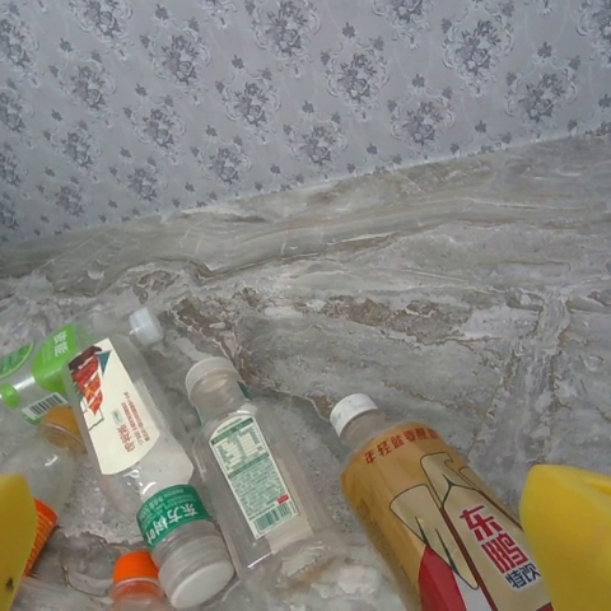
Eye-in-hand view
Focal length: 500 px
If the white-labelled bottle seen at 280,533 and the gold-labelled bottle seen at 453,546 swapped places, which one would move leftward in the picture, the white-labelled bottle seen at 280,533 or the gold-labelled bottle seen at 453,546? the gold-labelled bottle
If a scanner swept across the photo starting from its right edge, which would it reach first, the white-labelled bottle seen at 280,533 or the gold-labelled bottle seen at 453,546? the gold-labelled bottle
